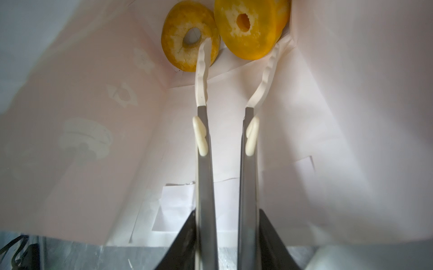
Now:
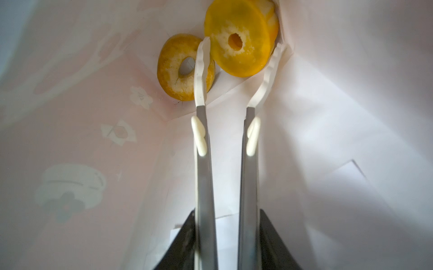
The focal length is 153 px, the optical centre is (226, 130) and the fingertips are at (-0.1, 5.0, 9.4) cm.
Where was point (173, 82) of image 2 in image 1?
[176, 51]
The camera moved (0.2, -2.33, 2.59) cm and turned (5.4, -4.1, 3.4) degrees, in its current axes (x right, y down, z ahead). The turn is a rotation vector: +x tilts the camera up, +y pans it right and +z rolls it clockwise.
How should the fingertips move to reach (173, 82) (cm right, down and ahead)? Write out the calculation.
Same point in image 1: (176, 51)
Lens distortion: small, but non-square pixels can throw off triangulation
Depth ~ 21.9 cm
Right of the camera ~ -7.7 cm
Down from the camera ~ -6.4 cm
From the fingertips = (right, down, depth) - fingertips = (-7.7, -6.4, 21.9) - (-0.1, 5.0, 9.4) = (-7.6, -11.4, 12.5) cm
If I closed now, would that point be between the fingertips? no
